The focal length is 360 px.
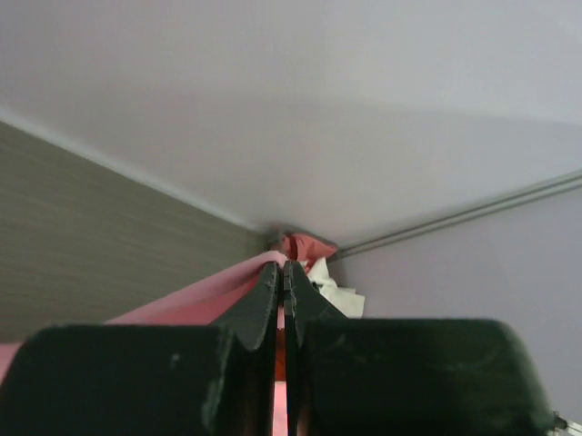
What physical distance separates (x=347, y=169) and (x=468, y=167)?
26.1cm

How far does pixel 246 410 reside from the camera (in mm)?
52

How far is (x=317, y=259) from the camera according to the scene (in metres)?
1.015

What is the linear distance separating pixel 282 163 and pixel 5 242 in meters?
0.460

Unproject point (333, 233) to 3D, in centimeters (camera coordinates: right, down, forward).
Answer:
(11.8, 3.9, 101.9)

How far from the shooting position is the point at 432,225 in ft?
3.151

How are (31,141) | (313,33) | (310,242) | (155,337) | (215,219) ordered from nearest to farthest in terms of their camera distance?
(155,337) → (313,33) → (31,141) → (215,219) → (310,242)

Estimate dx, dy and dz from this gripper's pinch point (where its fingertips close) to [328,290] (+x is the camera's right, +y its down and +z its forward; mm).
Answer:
(103, 172, 821)

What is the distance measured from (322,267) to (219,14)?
71.4 centimetres

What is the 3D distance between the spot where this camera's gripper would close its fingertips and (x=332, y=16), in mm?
401

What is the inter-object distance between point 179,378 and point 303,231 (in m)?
0.955

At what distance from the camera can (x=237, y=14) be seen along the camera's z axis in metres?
0.430

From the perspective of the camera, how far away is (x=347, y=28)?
0.455 m

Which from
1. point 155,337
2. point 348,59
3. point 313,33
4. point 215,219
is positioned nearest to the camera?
point 155,337

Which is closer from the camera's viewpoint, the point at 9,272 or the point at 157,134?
the point at 9,272

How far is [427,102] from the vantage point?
580 millimetres

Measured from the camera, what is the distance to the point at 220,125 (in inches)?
23.68

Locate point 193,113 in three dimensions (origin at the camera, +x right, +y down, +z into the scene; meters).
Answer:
(-0.158, -0.171, 0.572)

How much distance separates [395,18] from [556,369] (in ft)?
2.427

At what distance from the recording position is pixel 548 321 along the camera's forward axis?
29.44 inches

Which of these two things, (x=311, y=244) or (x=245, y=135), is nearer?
(x=245, y=135)

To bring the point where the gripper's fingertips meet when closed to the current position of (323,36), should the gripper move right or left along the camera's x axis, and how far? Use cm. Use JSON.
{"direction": "right", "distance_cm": 4.4}

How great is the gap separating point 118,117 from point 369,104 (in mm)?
404

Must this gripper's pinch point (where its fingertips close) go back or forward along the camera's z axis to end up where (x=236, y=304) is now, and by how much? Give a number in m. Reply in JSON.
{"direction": "back", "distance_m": 0.056}

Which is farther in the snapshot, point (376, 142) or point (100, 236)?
point (376, 142)

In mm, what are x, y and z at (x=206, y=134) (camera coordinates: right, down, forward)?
(-147, -148, 618)

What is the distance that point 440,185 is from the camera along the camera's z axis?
815 mm
